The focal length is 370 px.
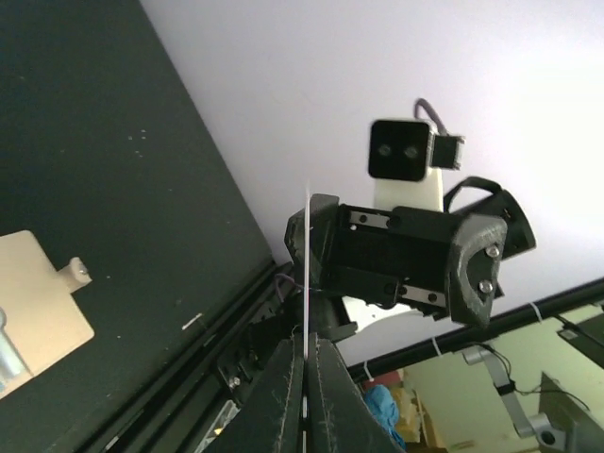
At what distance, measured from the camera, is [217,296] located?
1.706ft

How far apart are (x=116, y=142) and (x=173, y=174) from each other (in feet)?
0.329

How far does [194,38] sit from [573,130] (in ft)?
2.466

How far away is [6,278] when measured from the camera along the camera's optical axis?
26.9 centimetres

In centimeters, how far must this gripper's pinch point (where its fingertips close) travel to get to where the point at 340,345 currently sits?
78.7

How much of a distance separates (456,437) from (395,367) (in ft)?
9.228

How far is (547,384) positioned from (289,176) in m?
0.777

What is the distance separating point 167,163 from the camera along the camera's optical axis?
1.800ft

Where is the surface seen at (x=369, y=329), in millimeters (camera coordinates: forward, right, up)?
(818, 147, -222)

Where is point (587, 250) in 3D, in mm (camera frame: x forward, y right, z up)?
(685, 533, -39)

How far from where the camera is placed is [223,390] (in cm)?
44.4

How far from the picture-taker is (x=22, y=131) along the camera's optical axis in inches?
13.62

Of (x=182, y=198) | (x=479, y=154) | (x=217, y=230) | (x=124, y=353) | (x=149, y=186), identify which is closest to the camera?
(x=124, y=353)

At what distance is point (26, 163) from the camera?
336 millimetres

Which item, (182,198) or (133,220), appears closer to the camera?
(133,220)

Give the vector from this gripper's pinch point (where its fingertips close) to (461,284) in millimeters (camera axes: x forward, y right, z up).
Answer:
(77, 74, 7)

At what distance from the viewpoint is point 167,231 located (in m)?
0.480

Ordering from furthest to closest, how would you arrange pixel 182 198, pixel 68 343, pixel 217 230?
1. pixel 217 230
2. pixel 182 198
3. pixel 68 343

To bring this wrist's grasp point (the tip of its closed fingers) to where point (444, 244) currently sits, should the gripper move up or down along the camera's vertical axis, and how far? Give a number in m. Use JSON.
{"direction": "up", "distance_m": 0.023}

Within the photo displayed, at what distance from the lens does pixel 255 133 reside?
2.573 ft

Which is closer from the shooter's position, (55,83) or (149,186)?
(55,83)

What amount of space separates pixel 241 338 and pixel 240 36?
0.600 m

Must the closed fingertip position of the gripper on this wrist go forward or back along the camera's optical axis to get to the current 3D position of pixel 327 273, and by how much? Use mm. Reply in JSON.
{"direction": "forward", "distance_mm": 158}

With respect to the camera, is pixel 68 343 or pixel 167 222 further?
pixel 167 222

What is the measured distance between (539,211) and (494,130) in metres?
0.175

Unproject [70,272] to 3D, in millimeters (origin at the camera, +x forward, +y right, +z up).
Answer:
(294, -187, -34)

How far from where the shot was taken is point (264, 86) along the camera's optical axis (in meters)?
0.762
